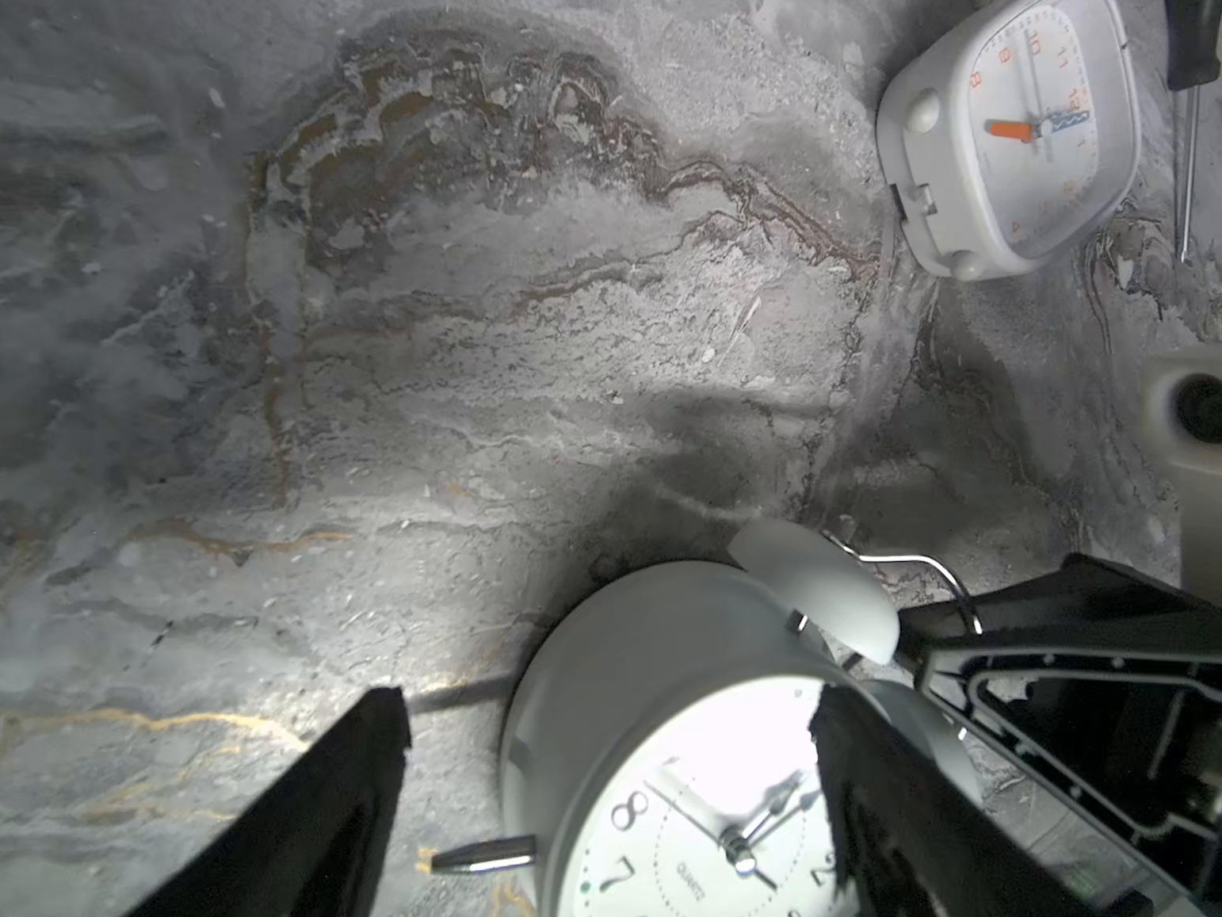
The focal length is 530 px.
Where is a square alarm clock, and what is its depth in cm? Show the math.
Position in the image: (1010, 115)
Endpoints: (885, 177), (1134, 92)
Span in pixels = √((1134 − 885)² + (177 − 92)²) = 263 px
True span ≈ 10.2 cm
Depth = focal length × true span ÷ span in pixels = 530 × 10.2 ÷ 263 = 20.6 cm
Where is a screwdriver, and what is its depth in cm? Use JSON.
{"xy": [1189, 16], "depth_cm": 32.1}
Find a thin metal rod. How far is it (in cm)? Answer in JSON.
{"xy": [1194, 92], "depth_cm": 34.1}
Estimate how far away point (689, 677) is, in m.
0.13
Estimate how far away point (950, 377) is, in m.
0.26
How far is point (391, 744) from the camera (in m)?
0.09
